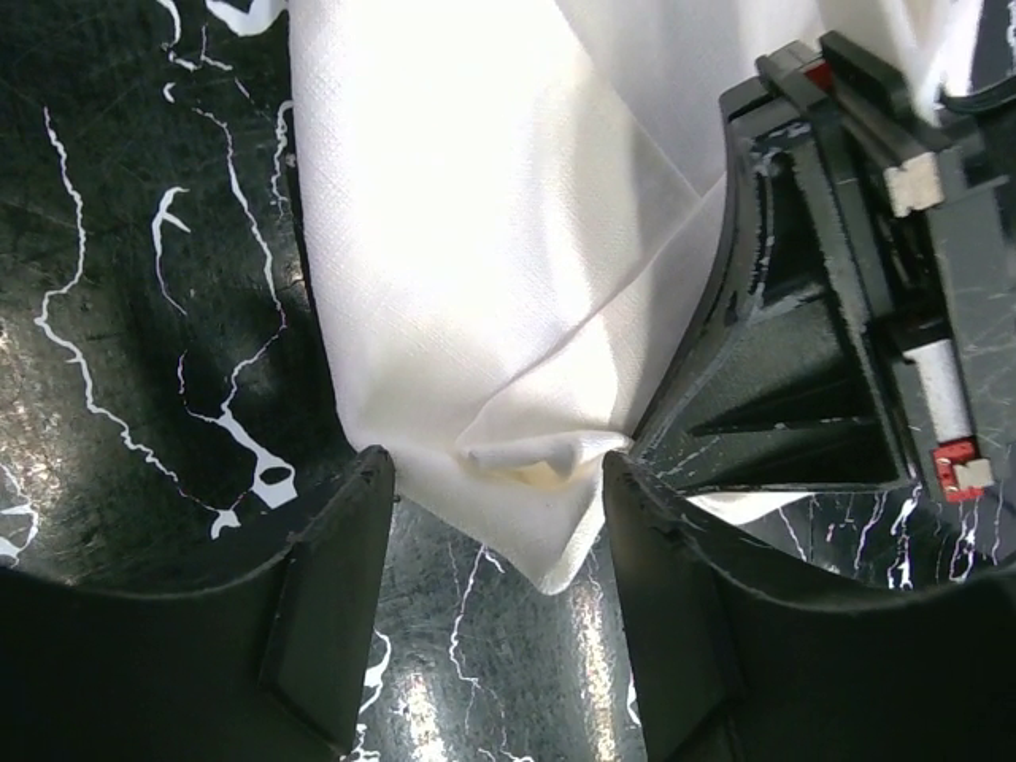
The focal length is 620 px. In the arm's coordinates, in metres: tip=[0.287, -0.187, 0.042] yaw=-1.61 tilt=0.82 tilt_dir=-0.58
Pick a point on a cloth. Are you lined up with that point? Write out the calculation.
Cloth: pixel (513, 159)
Where the gripper would land, going straight down: (474, 450)
Offset right in the picture: about 0.017 m
Offset up in the picture: about 0.076 m
Picture right, in the arm's axes = (cos(yaw), sin(yaw)) = (cos(-1.61), sin(-1.61)) = (-0.039, -0.999)
Picture up, in the arm's axes = (-sin(yaw), cos(yaw)) = (0.999, -0.039)
Move = offset right * picture right + offset up * picture up = 0.017 * (-0.039, -0.999) + 0.076 * (0.999, -0.039) = (0.075, -0.020) m
New position = tip + move = (0.287, -0.187) + (0.075, -0.020) = (0.362, -0.207) m
Distance to move = sqrt(0.075^2 + (-0.020)^2) = 0.078 m
Lined up (within 0.02 m)? 0.078 >= 0.02, so no
